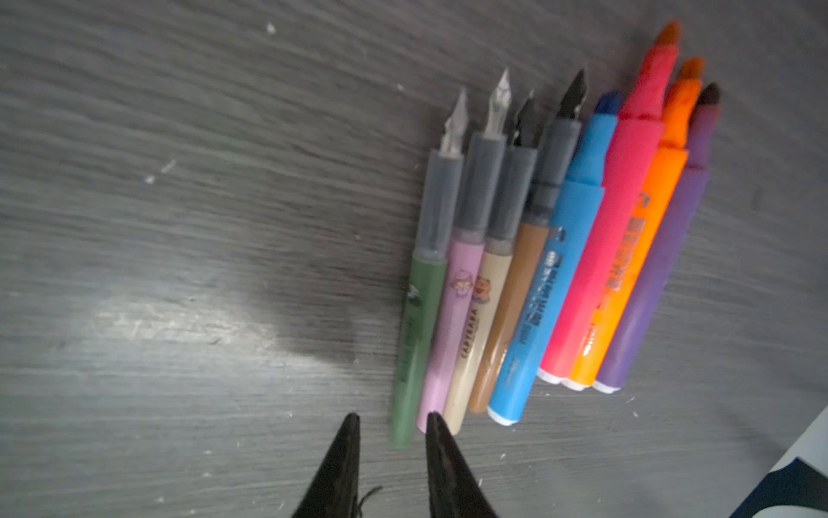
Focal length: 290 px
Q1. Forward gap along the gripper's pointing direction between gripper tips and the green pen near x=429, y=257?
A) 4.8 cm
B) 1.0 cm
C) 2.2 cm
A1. C

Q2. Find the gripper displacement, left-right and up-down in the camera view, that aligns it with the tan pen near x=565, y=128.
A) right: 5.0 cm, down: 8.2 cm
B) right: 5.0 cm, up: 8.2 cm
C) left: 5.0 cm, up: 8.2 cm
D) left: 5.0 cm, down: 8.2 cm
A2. B

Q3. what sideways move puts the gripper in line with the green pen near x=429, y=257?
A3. Right: 0.9 cm

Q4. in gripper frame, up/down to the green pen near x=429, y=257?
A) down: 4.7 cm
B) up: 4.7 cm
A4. B

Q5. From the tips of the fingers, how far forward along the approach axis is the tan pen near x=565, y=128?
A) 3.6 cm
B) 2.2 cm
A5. A

